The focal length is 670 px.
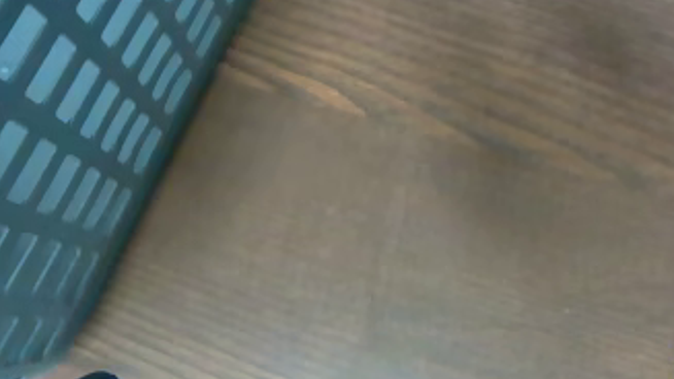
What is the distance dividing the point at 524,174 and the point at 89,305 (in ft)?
0.863

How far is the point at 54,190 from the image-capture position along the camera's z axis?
0.304 meters

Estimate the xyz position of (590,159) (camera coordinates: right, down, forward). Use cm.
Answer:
(15.6, -1.8, 39.5)

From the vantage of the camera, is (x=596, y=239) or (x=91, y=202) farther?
(x=596, y=239)

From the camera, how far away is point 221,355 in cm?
40.1

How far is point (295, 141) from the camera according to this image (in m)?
0.426

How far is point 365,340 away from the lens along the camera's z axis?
39.0 centimetres

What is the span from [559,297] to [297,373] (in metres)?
0.157

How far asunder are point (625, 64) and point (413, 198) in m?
0.162

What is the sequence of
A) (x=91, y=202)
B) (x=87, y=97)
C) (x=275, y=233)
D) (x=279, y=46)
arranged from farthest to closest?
(x=279, y=46), (x=275, y=233), (x=91, y=202), (x=87, y=97)

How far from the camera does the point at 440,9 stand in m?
0.433

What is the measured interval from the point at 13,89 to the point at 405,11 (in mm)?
256

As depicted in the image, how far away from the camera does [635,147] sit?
393 mm

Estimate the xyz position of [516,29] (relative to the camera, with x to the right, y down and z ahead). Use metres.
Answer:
(0.117, -0.104, 0.423)

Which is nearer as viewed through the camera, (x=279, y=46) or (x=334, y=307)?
(x=334, y=307)

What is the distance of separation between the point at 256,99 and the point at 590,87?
21.2cm

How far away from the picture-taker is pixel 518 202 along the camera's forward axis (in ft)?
1.297

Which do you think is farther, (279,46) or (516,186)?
(279,46)

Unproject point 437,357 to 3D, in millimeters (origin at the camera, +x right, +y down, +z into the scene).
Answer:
(59, 96, 381)

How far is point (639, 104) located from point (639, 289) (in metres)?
0.117

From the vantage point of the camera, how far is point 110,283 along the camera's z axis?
421 mm

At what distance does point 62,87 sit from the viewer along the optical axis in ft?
0.911

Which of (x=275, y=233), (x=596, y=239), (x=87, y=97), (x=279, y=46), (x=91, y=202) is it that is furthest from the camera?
(x=279, y=46)
